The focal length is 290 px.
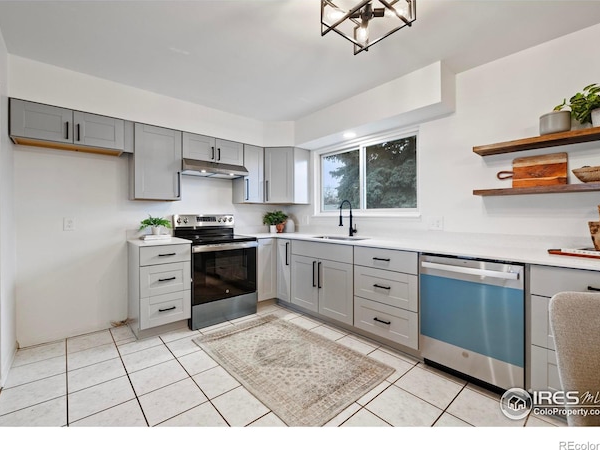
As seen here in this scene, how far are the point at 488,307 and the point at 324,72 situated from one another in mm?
2251

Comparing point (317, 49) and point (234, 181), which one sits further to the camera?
point (234, 181)

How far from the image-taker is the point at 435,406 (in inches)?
67.4

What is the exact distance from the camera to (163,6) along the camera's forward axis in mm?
1774

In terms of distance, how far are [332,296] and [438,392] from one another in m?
1.22

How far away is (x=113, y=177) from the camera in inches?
116

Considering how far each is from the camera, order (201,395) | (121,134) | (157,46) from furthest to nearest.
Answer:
(121,134) → (157,46) → (201,395)

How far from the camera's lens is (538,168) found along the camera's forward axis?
6.87ft

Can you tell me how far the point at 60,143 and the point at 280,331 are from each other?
8.43 feet

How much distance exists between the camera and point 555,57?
2054mm

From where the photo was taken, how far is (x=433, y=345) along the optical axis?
83.6 inches

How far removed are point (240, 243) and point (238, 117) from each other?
1.61 m

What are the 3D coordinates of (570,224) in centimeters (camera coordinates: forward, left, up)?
(198, -190, 0)

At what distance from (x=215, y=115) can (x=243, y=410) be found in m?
3.01

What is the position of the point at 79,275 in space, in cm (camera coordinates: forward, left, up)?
(279, 213, -49)

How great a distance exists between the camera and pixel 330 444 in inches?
31.8

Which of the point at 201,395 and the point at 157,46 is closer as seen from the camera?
the point at 201,395

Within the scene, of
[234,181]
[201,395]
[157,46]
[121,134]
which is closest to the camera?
[201,395]

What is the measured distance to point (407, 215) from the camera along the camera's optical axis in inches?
115

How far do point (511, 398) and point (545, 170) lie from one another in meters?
1.57

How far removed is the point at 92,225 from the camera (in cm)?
283

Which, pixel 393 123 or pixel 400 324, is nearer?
pixel 400 324

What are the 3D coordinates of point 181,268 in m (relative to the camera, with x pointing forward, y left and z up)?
(2.81, 1.16, -0.43)
